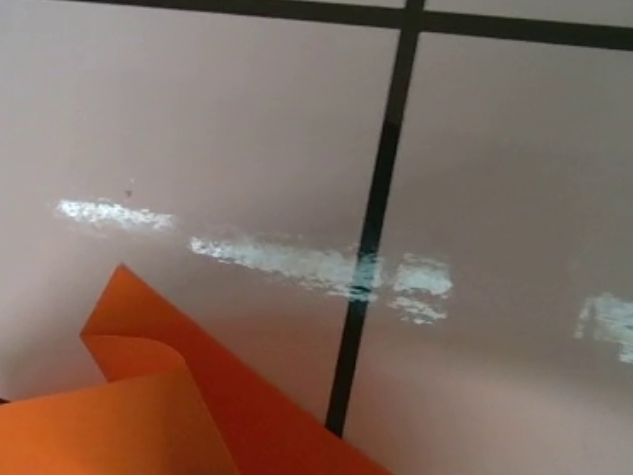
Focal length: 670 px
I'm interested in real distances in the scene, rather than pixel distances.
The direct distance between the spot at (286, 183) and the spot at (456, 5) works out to 0.046 metres.
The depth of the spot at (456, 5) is 0.131 metres.
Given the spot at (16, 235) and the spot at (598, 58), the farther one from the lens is the spot at (16, 235).
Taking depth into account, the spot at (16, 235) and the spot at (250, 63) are 0.070 metres apart.
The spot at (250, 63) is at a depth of 0.140 metres.
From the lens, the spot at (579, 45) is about 0.126 metres away.
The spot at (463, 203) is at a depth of 0.131 metres.
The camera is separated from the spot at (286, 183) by 0.139 metres.
